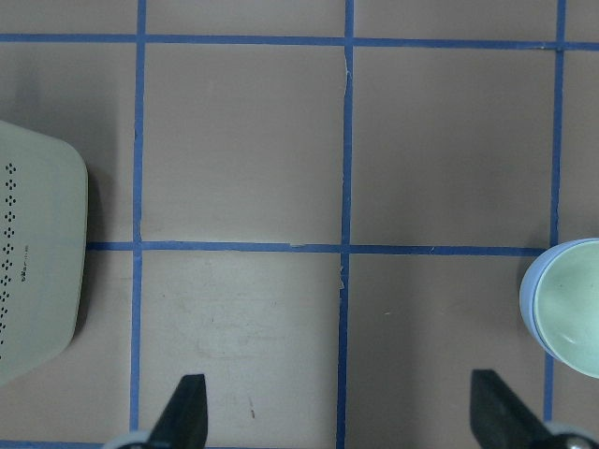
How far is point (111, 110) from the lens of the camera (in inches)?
19.23

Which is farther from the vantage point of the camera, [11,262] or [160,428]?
[11,262]

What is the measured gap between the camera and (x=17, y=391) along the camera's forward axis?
0.523 meters

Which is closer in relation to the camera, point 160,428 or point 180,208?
point 160,428

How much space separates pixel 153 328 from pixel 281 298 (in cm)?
15.4

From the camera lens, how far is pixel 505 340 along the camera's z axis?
518mm

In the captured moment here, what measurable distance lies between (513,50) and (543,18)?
46mm

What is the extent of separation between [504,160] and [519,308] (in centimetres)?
17.4

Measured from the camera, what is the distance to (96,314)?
1.682ft

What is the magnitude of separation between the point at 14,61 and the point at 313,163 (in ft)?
1.147

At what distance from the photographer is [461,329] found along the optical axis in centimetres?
51.6

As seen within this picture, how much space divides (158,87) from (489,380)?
462 millimetres

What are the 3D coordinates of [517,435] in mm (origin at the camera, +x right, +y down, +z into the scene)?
(54, 54, 112)

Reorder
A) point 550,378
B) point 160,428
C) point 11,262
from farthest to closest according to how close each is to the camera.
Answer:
point 550,378 > point 11,262 > point 160,428

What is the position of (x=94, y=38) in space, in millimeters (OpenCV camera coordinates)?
(-235, -204, 481)

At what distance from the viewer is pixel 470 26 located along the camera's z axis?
18.87 inches

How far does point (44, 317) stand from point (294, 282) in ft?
0.838

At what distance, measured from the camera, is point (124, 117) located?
48.9cm

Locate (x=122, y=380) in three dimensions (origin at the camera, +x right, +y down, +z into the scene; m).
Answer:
(-0.220, 0.187, 0.521)

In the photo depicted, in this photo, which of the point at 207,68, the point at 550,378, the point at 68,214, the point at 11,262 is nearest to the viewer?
the point at 11,262

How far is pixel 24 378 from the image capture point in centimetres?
52.2

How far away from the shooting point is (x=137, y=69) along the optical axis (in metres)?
0.484

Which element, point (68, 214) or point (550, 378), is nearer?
point (68, 214)
